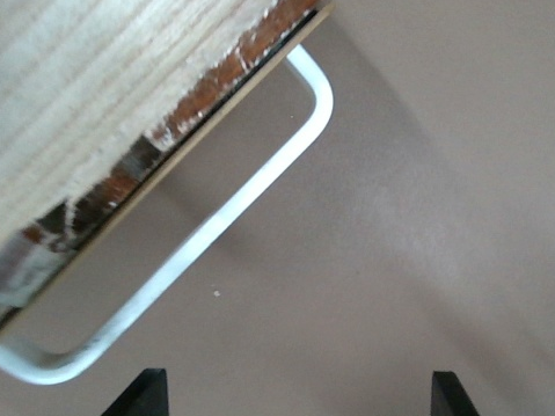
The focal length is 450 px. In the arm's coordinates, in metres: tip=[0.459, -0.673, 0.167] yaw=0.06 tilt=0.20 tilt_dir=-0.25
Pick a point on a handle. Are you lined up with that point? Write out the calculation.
Handle: at (16, 356)
Where the gripper would land: (269, 275)
Offset right in the image ≈ -0.100 m
Offset up in the image ≈ 0.018 m, after correcting for the viewing angle (in raw pixels, the point is below the landing spot)
Image right, in the arm's axes = (cos(yaw), sin(yaw)) = (cos(0.06), sin(0.06)) = (0.998, 0.060)
Image up, in the arm's axes = (-sin(yaw), cos(yaw)) = (-0.060, 0.998)
Move = offset right × image right + offset up × image up = -0.100 × (0.998, 0.060) + 0.018 × (-0.060, 0.998) = (-0.101, 0.012) m
Target = tip + move = (0.459, -0.673) + (-0.101, 0.012) = (0.358, -0.661) m
Distance to move = √((-0.101)² + 0.012²) = 0.102 m
Lined up (within 0.02 m)? 0.102 ≥ 0.02, so no
